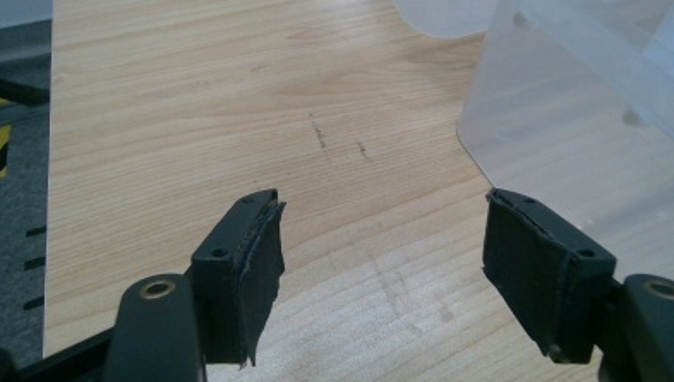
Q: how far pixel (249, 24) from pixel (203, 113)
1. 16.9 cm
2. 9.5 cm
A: 2.
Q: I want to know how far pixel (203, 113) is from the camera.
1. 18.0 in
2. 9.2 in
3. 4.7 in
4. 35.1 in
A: 2.
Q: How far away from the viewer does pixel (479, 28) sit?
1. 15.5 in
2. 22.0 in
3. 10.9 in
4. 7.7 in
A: 3.
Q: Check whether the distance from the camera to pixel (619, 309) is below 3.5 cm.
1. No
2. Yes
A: 1.
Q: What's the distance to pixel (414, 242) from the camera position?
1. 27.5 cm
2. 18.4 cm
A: 2.
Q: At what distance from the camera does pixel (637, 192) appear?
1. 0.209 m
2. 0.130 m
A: 2.
